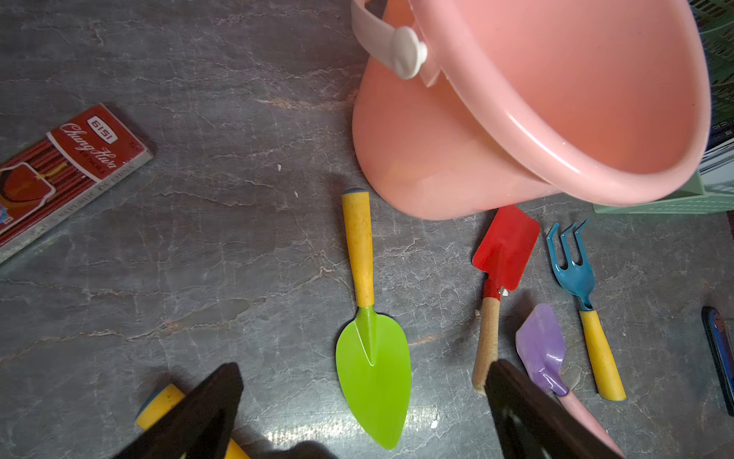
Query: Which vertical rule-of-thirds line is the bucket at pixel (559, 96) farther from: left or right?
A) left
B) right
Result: A
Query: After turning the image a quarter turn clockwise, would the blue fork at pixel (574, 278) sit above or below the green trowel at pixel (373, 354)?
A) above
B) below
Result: B
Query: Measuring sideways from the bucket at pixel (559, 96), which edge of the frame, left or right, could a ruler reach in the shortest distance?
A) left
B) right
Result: B
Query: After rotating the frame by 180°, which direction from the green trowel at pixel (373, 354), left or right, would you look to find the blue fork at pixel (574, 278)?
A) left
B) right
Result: A
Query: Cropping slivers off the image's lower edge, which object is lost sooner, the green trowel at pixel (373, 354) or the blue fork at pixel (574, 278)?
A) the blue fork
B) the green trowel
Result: B
